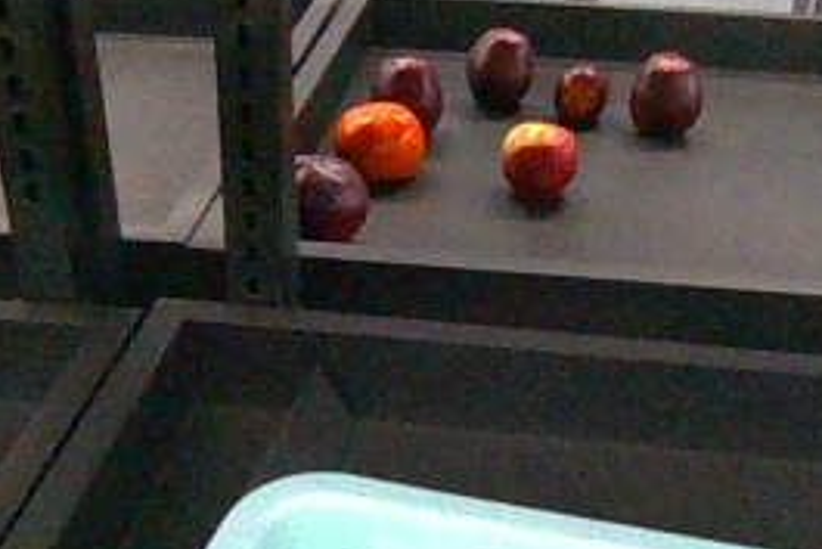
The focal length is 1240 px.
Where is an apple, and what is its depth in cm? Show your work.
Location: (541, 162)
Edges: (541, 122), (541, 203)
Size in pixels = 203 - 122 = 81 px
True size ~ 7.6 cm
Distance = focal length * true size / size in pixels = 1240 * 7.6 / 81 = 116.3 cm
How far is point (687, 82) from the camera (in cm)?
132.8
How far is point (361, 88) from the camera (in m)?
1.425
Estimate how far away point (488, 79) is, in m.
1.385
